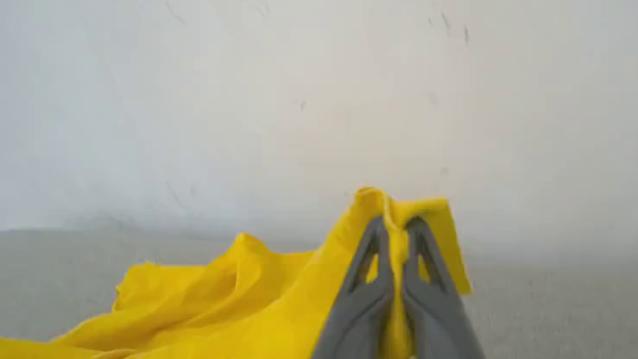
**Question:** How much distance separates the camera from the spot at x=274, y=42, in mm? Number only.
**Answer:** 440

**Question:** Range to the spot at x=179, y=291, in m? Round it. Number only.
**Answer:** 0.40

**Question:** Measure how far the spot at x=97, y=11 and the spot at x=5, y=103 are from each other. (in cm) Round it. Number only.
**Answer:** 26

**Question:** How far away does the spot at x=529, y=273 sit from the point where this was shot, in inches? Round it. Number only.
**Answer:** 15

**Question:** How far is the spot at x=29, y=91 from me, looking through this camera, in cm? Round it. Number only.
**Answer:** 63

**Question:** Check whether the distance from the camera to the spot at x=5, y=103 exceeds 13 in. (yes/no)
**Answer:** yes

